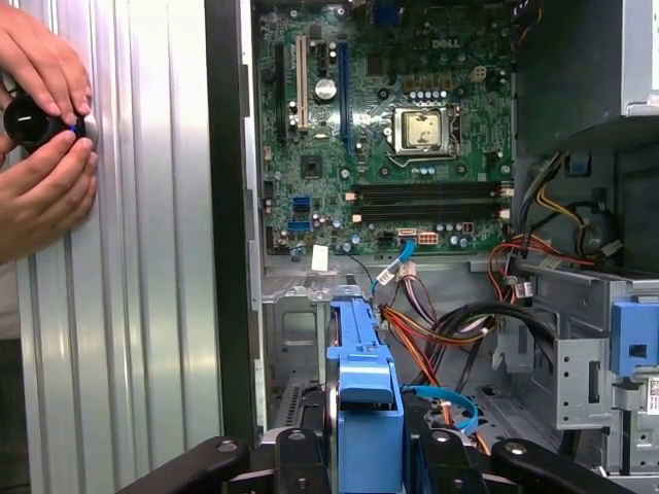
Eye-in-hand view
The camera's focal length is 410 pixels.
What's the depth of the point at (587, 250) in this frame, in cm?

40.3

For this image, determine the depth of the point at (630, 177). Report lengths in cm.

38.6

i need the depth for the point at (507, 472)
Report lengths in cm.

10.2

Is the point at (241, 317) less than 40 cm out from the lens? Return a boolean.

True

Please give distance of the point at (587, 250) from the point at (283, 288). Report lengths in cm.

30.8

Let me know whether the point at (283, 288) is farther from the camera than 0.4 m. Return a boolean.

False

